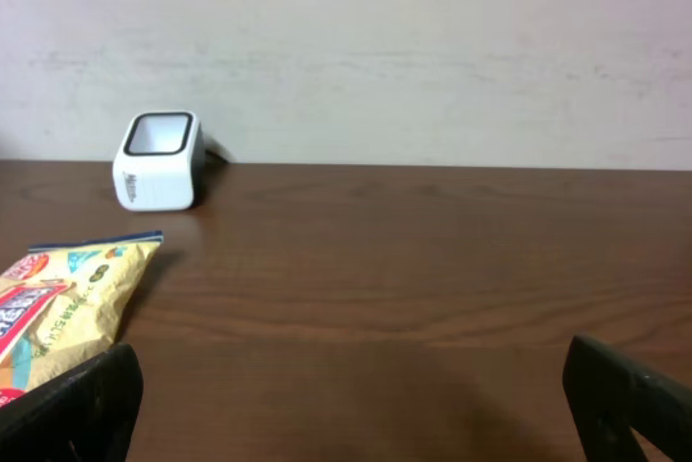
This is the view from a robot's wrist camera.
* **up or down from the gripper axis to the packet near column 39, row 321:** down
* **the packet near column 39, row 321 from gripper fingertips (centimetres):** 29
